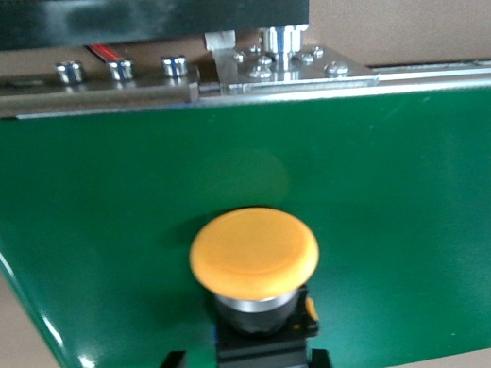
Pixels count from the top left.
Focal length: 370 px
1. Determine the physical width of the yellow-capped button. Round it. Tell me briefly.
For the yellow-capped button, the width is 0.04 m.
